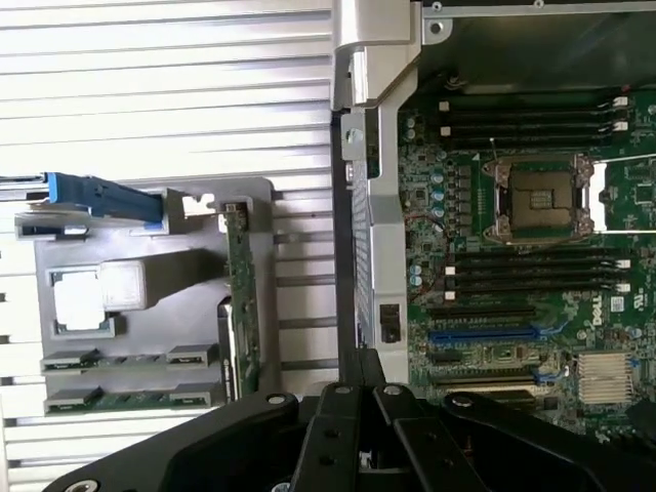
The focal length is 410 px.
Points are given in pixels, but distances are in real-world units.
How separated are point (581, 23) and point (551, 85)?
0.138 meters

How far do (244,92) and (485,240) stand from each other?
25.7cm

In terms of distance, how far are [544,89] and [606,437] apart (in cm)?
31.7

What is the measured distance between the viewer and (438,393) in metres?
0.362

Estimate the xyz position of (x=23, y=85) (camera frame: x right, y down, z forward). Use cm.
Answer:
(-28.3, -15.4, 37.2)

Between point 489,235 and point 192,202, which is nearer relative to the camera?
point 192,202

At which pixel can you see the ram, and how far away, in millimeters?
(130, 361), 360 millimeters

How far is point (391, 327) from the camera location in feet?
0.675

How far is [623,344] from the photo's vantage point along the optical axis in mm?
358

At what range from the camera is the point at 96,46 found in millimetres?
373

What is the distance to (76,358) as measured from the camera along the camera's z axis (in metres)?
0.346

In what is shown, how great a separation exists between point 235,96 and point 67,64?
0.526 feet

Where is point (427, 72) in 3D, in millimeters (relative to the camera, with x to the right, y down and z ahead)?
(74, -131, 294)

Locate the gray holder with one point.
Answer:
[155, 311]

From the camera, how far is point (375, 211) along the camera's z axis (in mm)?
208

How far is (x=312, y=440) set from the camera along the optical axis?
0.268ft

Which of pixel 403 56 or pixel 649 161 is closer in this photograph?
pixel 403 56

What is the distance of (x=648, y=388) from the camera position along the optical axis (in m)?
0.360

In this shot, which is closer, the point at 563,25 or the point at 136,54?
the point at 563,25
